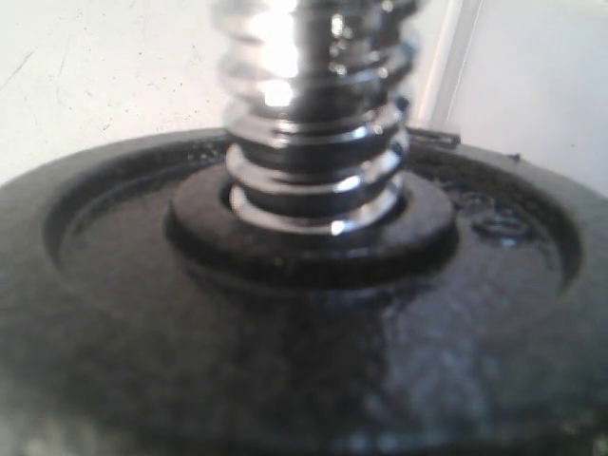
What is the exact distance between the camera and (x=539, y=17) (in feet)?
0.888

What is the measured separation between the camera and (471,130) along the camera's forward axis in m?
0.264

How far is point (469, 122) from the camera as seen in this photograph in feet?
0.867

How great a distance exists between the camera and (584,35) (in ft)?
0.890

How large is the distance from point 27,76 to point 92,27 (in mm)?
44

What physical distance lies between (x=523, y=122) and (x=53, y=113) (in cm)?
25.8

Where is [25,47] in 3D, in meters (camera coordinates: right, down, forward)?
(-0.149, -0.086, 0.254)

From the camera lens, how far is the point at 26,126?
0.250 m

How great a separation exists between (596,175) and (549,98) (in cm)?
5.0

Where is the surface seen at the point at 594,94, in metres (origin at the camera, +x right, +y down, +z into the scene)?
(0.166, -0.064, 0.269)

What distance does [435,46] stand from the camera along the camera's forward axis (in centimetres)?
26.4

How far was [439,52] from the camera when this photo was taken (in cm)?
26.3

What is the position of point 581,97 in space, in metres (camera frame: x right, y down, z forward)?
(0.159, -0.062, 0.269)

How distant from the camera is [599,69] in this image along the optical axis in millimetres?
270

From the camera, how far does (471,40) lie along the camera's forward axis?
10.52 inches

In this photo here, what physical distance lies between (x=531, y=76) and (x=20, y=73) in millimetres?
281

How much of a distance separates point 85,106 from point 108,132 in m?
0.019

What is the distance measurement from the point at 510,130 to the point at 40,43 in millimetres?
262
